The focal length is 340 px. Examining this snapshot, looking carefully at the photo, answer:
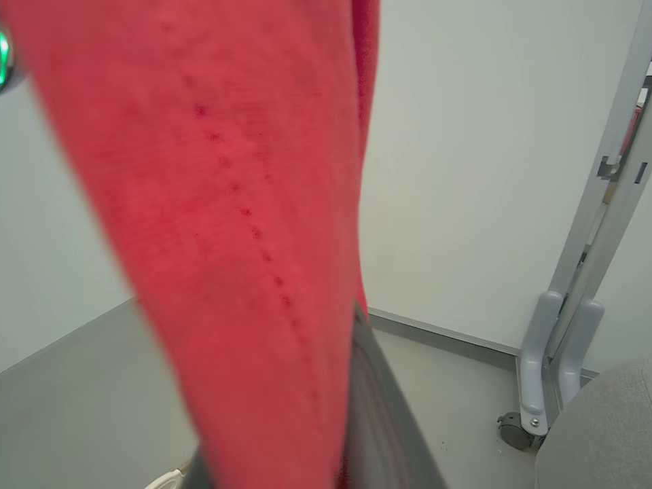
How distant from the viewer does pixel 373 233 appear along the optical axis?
2.577 ft

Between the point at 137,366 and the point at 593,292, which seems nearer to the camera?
the point at 593,292

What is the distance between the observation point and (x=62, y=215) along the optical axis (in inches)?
25.78

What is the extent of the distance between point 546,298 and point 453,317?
0.187 metres

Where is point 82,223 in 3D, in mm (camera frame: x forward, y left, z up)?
(697, 544, 46)

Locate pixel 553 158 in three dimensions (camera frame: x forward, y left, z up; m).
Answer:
(0.598, -0.394, 0.149)

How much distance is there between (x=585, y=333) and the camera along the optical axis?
0.667 m

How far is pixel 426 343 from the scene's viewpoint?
860mm

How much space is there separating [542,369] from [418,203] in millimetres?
427

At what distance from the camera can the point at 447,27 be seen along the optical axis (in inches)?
22.92

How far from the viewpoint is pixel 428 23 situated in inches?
23.19

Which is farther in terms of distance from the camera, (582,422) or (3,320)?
(3,320)

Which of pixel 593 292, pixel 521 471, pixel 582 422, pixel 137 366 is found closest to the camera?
pixel 582 422

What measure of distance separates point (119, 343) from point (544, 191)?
1007 millimetres

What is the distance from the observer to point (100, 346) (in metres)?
0.803

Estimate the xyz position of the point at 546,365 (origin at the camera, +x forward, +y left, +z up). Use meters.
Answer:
(0.718, -0.457, -0.251)

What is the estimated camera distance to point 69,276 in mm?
696

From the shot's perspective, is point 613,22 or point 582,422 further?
point 613,22

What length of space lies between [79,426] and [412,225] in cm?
79.7

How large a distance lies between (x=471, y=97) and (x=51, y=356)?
3.563 feet

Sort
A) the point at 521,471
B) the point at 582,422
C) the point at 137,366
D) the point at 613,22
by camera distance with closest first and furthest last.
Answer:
1. the point at 582,422
2. the point at 613,22
3. the point at 521,471
4. the point at 137,366

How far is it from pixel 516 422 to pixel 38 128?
3.435ft

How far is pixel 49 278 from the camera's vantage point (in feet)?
2.160
